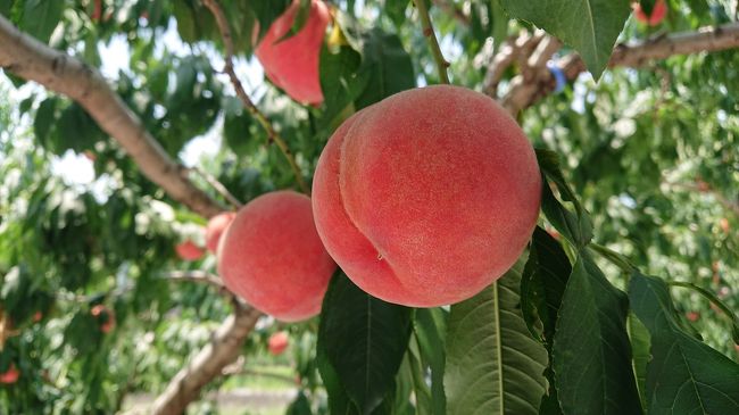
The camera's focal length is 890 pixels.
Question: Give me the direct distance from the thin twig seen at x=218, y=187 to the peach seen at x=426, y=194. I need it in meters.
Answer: ~0.355 meters

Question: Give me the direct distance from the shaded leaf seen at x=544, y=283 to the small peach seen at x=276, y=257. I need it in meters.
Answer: ~0.171 meters

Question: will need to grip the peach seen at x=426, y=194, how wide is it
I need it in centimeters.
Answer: ~7.9 centimeters

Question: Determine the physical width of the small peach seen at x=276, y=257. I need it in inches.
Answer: ~2.7 inches

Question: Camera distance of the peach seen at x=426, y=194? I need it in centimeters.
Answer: ~32.2 centimeters

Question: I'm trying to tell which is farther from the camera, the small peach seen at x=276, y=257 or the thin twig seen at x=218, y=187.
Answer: the thin twig

